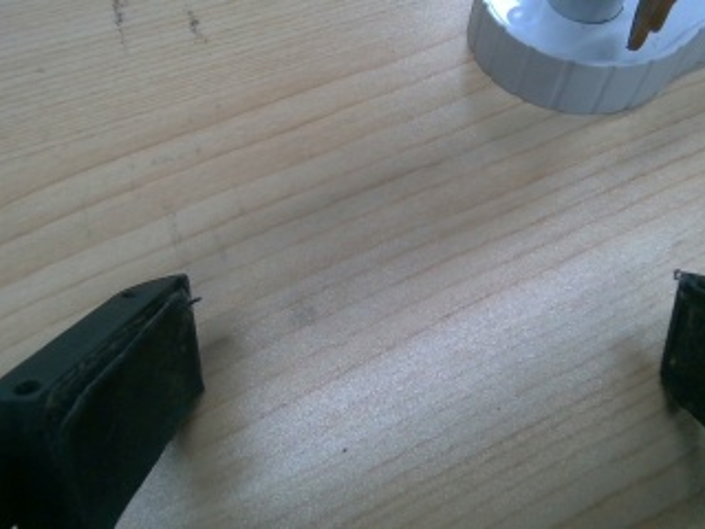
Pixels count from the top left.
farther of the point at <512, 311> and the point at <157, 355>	the point at <512, 311>
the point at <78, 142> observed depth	0.126 meters
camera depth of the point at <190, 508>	0.086 meters
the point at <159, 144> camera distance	0.124 meters
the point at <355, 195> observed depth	0.114 meters
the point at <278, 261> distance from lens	0.108 meters
